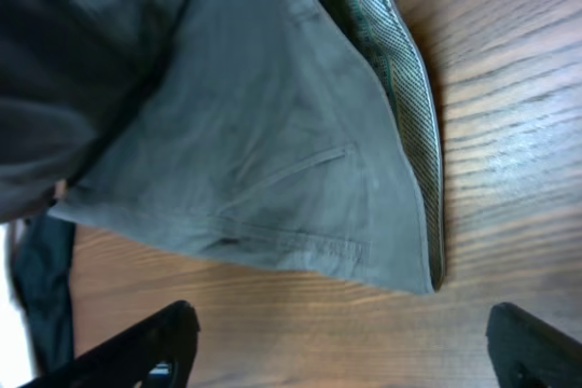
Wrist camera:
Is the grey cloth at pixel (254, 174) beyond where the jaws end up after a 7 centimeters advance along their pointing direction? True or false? True.
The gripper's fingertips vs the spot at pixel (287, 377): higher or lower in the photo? Higher.
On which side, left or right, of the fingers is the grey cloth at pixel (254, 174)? Left.
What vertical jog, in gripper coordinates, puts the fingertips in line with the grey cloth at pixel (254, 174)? 2.0 centimeters down.
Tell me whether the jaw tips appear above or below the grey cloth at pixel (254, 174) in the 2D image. Below.
